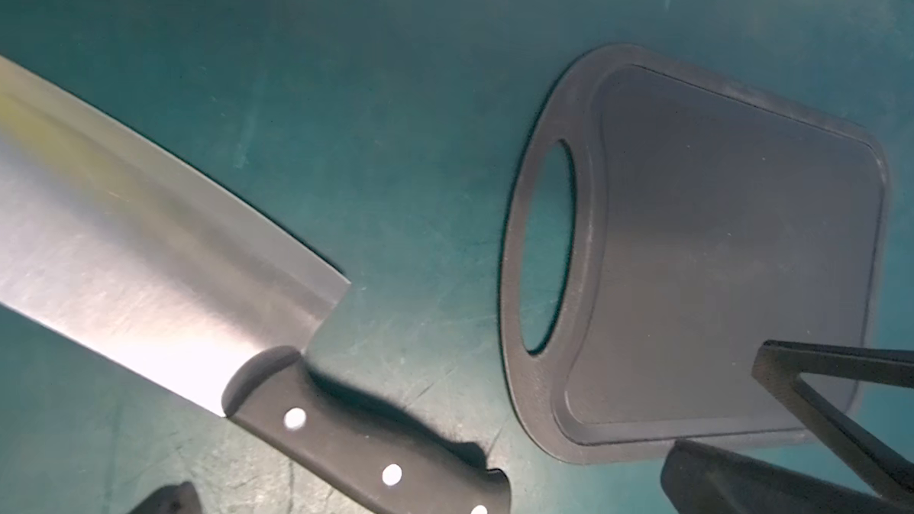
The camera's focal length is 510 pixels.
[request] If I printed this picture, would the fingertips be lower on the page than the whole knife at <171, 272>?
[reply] yes
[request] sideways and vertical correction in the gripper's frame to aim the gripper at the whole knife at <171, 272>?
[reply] 9.9 cm left, 2.0 cm down
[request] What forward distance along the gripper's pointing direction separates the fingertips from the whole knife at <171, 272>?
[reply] 8.8 cm
